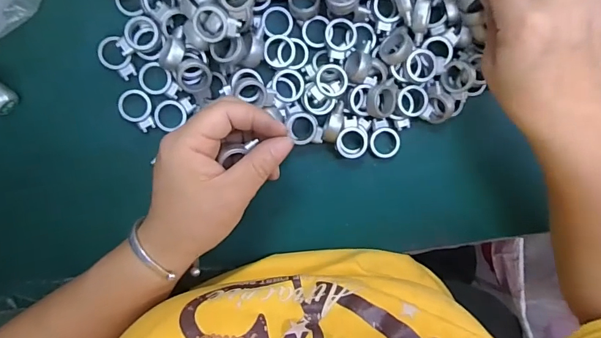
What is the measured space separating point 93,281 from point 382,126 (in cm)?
24.7

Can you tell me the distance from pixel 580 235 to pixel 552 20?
0.15m

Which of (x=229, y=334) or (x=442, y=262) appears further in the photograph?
(x=442, y=262)

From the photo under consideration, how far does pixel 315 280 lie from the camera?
277 mm

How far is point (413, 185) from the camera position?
371 millimetres

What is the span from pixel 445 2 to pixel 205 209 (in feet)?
0.81

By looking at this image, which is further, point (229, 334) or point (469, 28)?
point (469, 28)

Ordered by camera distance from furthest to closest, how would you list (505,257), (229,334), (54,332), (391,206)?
(505,257) > (391,206) > (54,332) > (229,334)

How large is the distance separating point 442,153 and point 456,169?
0.062 ft

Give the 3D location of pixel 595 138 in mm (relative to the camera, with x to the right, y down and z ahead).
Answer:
(186, -19, 262)

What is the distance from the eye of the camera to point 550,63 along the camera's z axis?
25.1cm

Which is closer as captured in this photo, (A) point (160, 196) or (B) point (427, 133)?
(A) point (160, 196)

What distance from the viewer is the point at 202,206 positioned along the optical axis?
0.822 ft

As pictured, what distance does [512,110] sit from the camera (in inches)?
10.86

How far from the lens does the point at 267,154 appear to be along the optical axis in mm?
266

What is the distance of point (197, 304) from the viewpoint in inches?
10.21

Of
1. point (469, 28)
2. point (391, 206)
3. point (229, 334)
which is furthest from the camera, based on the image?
point (391, 206)

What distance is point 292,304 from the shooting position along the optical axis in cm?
26.5

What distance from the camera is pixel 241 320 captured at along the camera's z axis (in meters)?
0.25

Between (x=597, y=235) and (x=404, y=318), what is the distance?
0.484 feet

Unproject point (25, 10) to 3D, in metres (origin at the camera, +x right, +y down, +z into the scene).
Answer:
(-0.212, -0.122, 0.320)

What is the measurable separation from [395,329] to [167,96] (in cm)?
24.1

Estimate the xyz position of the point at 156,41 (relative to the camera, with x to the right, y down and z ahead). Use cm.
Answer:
(-11.2, -9.9, 32.4)
